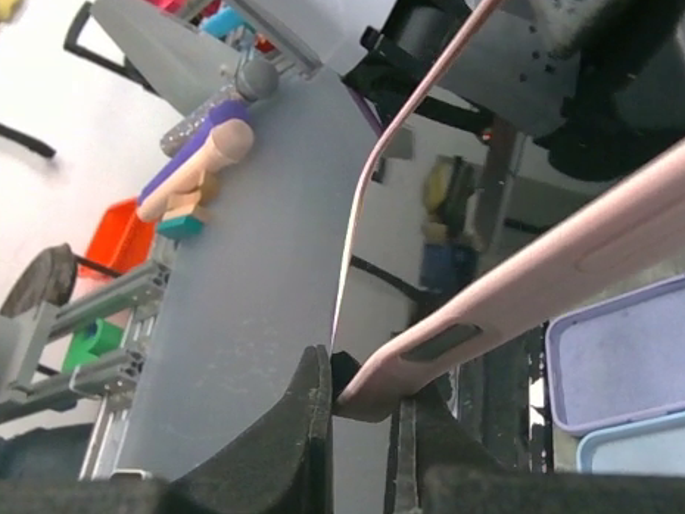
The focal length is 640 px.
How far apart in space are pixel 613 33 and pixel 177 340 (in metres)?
0.690

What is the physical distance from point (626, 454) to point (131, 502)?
1.102ft

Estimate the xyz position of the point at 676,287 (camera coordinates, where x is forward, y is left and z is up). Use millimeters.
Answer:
(343, -189, -17)

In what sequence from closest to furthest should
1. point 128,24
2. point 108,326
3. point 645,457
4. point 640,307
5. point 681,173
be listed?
point 681,173 < point 645,457 < point 640,307 < point 108,326 < point 128,24

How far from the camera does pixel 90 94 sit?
9.116 feet

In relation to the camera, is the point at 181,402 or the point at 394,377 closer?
the point at 394,377

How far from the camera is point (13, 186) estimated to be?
2481mm

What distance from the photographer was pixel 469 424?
1.313 ft

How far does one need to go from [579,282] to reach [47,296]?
1.681 m

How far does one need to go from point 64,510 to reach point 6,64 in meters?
2.969

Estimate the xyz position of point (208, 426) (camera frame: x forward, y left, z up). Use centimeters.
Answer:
(60.0, 12.3, -15.8)

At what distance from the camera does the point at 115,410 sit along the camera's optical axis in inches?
29.65

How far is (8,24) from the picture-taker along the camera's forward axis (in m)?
2.669

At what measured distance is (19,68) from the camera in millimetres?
2637

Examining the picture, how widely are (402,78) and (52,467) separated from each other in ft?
2.702

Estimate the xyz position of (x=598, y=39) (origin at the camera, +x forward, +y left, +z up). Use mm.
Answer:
(76, -31, 27)

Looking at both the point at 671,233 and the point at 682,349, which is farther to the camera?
the point at 682,349

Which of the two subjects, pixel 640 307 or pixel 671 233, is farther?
pixel 640 307

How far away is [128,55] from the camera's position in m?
0.946

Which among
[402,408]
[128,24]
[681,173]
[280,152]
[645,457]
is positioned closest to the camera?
[681,173]

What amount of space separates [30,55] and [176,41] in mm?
2069

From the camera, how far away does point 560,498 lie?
0.032m

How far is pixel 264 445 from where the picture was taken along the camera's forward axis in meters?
0.092
